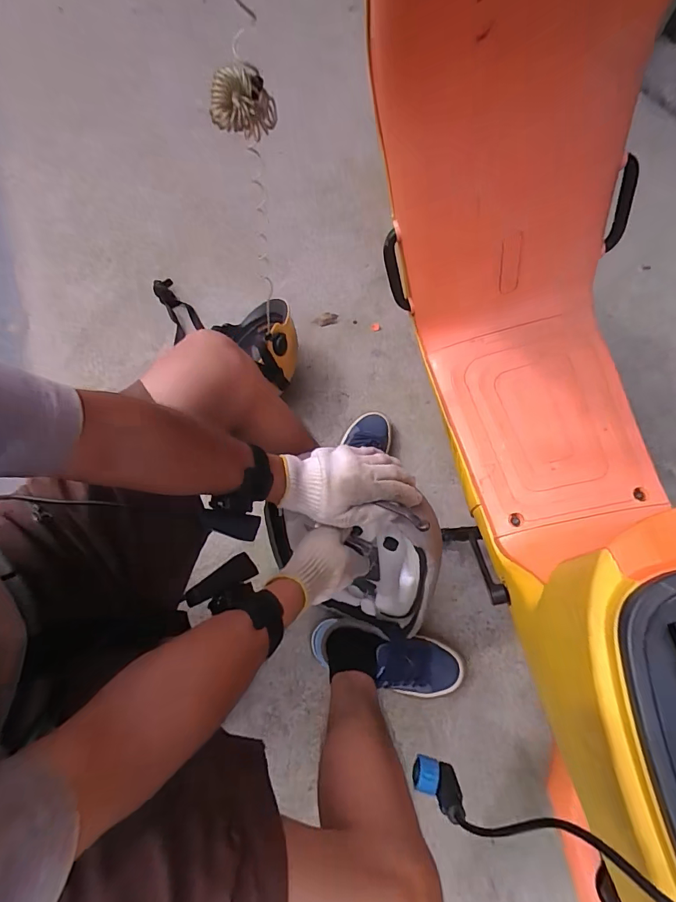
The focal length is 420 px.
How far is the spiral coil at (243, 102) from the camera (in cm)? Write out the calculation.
Edge pixels: (246, 63), (247, 139)
Real size ≈ 6.8 cm
Apparent size = sqrt((247 - 246)^2 + (139 - 63)^2) = 76 px
Depth = focal length * real size / apparent size = 420 * 6.8 / 76 = 37.6 cm
